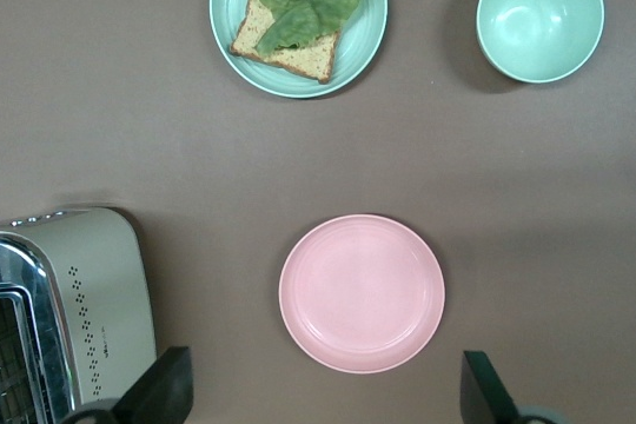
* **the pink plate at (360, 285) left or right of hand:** right
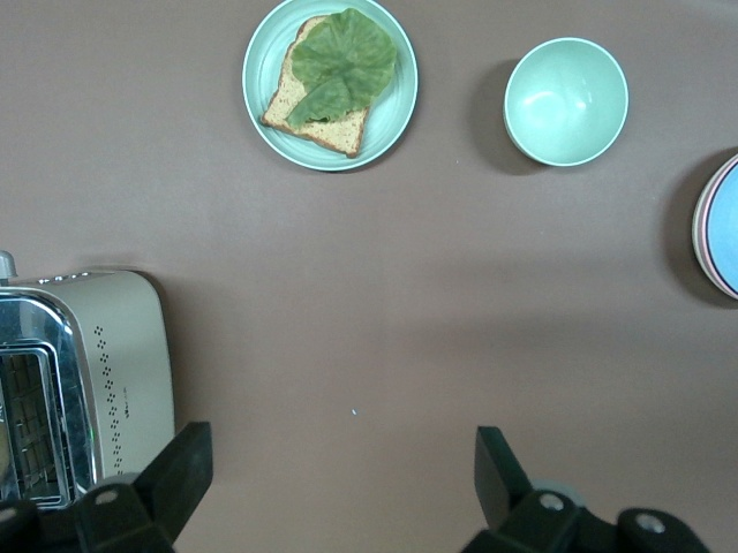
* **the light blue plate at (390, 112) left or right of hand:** right
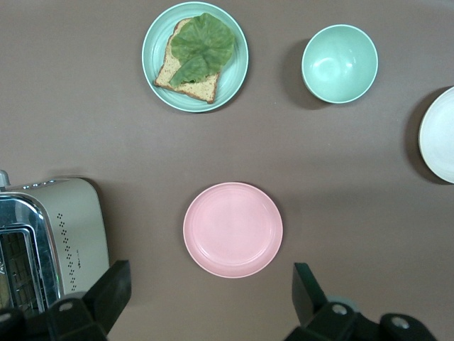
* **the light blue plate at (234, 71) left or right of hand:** right
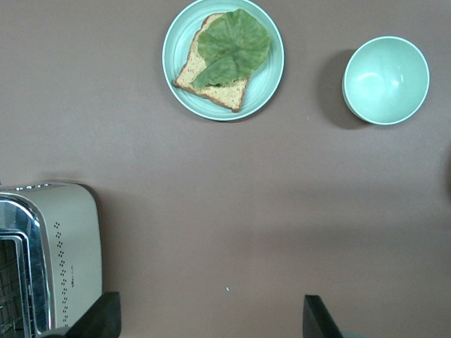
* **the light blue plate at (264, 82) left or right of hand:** right
